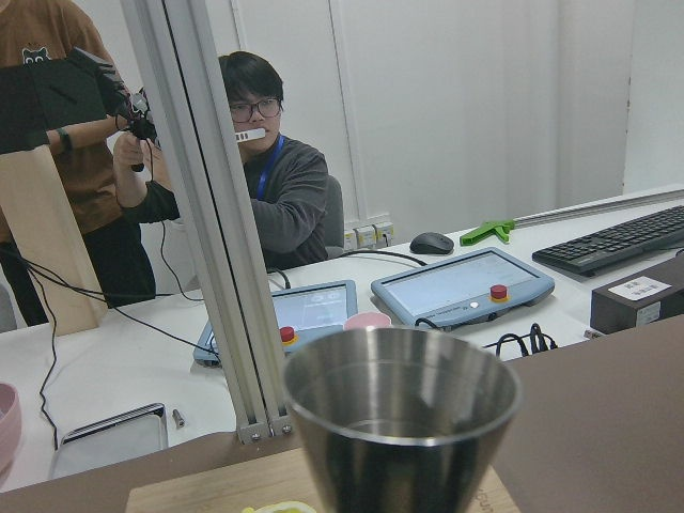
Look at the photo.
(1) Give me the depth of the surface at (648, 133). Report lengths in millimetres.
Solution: ~1928 mm
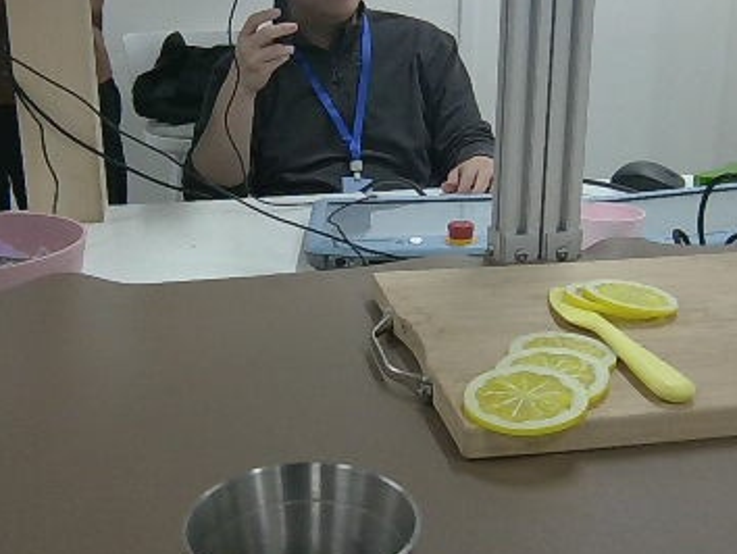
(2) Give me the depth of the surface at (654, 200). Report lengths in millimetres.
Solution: ~1234 mm
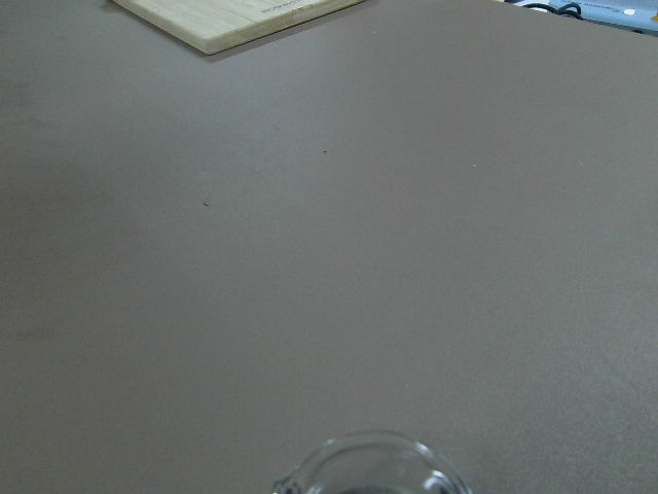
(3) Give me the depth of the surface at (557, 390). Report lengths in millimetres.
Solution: ~200 mm
